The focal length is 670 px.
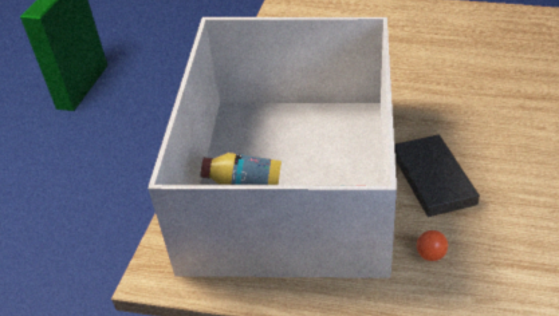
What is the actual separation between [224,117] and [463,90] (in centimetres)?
43.4

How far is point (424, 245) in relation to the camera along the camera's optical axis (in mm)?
901

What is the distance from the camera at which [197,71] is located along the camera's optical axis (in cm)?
106.7

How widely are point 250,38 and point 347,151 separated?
249mm

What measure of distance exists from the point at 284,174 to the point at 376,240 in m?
0.259

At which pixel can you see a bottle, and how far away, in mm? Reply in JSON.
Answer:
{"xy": [241, 170], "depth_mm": 954}

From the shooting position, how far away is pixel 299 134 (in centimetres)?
115.0

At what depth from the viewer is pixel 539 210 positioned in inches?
38.55

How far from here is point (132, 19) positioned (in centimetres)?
274.3

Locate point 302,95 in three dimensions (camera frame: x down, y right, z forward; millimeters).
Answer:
(-110, 42, 1206)

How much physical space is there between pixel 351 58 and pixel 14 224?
1.218 m

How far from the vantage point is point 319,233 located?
86.0 cm

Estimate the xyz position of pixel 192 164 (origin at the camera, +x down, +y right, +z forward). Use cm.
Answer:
(1.0, -12.9, 102.6)

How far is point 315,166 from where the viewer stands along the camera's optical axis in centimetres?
108.6

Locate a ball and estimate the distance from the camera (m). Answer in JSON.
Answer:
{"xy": [432, 245], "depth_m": 0.896}

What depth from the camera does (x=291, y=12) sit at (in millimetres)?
1462

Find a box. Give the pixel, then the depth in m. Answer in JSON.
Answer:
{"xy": [435, 176], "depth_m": 1.020}
